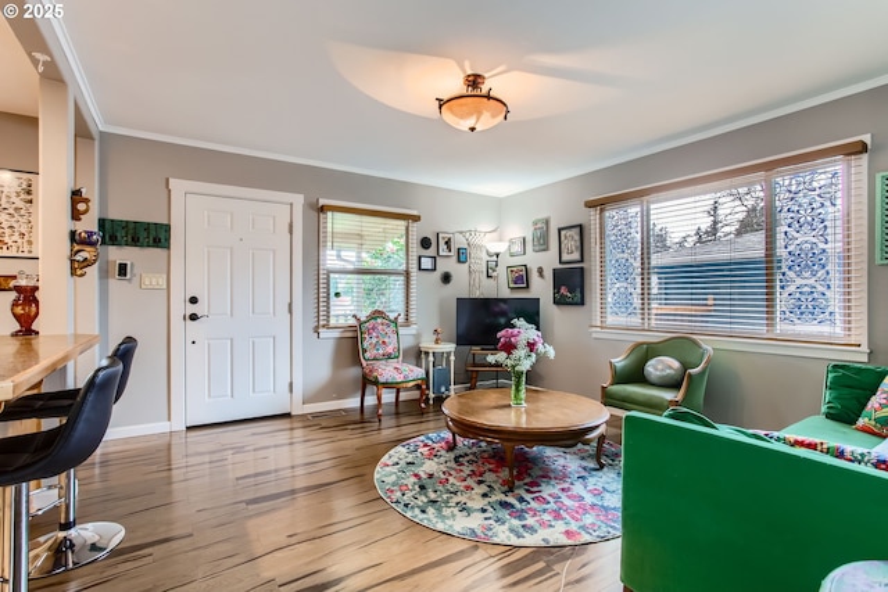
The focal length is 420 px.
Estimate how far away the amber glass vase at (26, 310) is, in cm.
219.9
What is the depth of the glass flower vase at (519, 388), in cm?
298.4
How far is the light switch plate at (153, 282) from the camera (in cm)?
360.3
